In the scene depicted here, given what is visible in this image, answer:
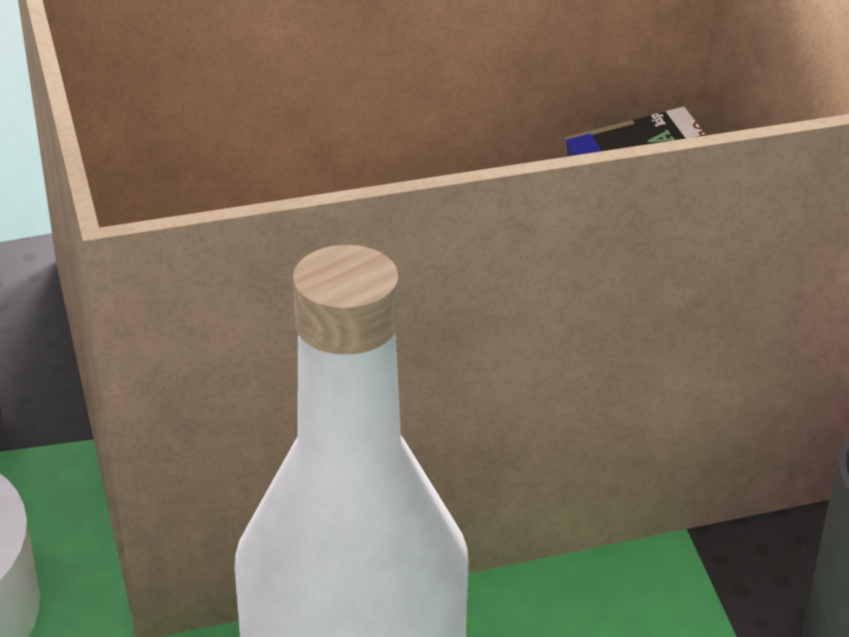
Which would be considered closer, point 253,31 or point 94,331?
point 94,331

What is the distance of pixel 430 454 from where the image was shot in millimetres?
776

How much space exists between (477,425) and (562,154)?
1.100 feet

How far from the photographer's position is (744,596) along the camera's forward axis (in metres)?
0.821

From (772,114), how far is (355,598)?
0.526 m

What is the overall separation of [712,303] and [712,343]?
23 millimetres

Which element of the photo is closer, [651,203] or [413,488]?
[413,488]

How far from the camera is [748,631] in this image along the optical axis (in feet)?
2.638

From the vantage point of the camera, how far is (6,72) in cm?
205.6

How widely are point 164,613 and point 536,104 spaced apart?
40.3 cm

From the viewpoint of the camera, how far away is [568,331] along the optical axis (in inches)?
29.71

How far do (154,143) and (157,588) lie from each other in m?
0.300

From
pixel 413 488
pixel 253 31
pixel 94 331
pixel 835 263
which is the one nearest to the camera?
pixel 413 488

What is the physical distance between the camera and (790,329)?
2.598 feet

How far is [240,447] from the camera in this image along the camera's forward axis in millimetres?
742

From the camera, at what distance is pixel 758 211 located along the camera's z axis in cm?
74.4

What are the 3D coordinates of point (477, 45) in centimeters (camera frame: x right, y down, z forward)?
(3.0, -15.5, 100.5)

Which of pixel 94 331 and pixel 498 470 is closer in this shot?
pixel 94 331

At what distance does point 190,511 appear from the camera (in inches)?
29.76

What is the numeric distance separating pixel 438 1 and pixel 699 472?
313 mm

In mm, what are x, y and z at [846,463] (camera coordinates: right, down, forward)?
(179, 61, 754)

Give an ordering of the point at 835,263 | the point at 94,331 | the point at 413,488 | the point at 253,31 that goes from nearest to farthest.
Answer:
the point at 413,488, the point at 94,331, the point at 835,263, the point at 253,31

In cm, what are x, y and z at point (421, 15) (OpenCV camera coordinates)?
(-0.2, -16.8, 98.3)
